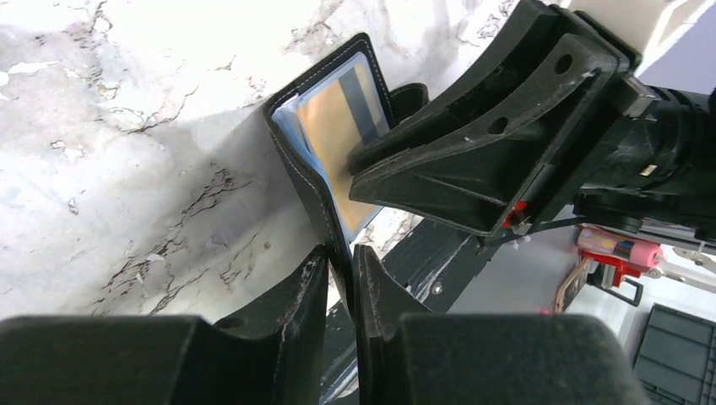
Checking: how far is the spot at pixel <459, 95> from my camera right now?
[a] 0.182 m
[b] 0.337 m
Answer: a
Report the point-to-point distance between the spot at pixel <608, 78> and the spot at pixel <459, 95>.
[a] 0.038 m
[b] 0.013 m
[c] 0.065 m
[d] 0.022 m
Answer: c
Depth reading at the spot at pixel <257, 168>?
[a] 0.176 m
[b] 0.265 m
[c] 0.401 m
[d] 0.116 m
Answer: a
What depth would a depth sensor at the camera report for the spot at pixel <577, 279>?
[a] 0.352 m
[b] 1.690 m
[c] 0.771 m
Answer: c
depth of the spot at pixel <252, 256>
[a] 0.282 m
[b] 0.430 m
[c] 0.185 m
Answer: c
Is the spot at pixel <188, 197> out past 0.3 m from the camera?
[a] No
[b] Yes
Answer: a
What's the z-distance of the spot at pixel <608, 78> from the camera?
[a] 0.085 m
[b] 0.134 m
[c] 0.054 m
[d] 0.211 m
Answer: b
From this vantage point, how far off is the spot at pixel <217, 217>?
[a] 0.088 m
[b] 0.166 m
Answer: b
